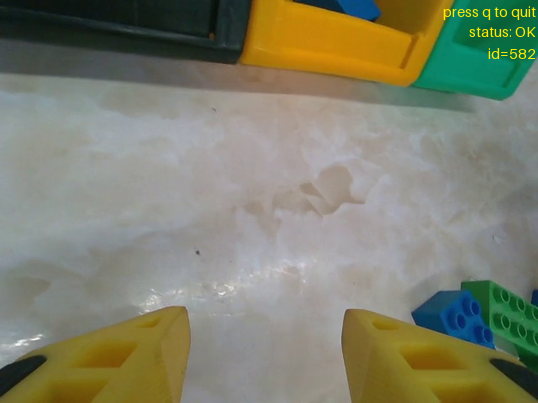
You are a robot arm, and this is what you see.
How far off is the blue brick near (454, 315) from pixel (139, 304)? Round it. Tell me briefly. Roughly 16 centimeters in a straight line.
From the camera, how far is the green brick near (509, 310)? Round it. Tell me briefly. Estimated at 21 centimeters.
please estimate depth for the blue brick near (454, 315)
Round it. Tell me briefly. 18 centimeters from the camera.
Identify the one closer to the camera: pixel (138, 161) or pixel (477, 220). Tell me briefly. The nearer one is pixel (138, 161).
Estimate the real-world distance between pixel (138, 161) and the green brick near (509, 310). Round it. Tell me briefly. My estimate is 24 centimeters.
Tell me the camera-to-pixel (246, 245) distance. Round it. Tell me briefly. It's about 16 centimeters away.
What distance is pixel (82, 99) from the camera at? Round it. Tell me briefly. The depth is 14 centimeters.
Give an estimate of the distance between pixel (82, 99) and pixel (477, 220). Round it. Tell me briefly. About 27 centimeters apart.
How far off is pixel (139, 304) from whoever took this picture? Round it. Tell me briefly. It's roughly 13 centimeters from the lens.
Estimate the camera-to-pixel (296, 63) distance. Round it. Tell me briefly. Roughly 16 centimeters.
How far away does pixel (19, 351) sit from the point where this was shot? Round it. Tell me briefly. That's 11 centimeters.
